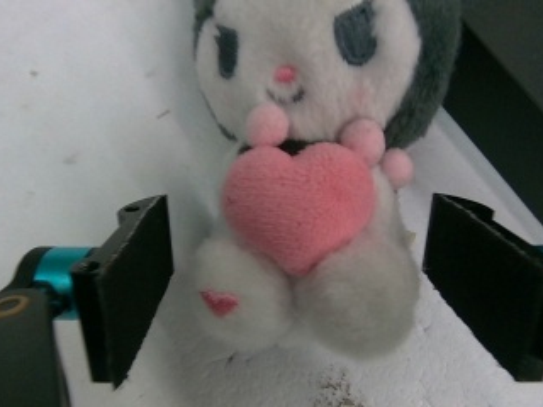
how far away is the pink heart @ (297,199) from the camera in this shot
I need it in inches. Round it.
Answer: roughly 3 inches
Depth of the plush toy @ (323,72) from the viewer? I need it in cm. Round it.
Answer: roughly 7 centimetres
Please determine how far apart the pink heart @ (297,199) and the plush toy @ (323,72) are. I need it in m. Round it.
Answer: roughly 0.03 metres
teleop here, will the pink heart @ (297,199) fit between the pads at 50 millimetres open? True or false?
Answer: true
